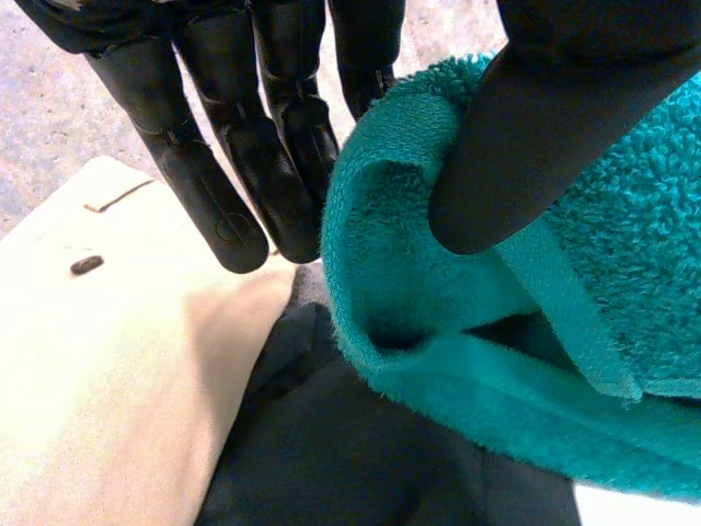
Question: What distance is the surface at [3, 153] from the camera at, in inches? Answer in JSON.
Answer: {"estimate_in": 17.4}

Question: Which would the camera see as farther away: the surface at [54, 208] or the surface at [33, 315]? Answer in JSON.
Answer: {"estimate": "surface at [54, 208]"}

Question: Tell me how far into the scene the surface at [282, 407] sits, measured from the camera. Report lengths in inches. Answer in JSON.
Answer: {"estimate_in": 6.7}

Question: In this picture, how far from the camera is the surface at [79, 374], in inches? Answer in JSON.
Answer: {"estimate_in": 6.0}

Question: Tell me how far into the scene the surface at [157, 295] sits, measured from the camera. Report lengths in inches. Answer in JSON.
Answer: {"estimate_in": 7.4}

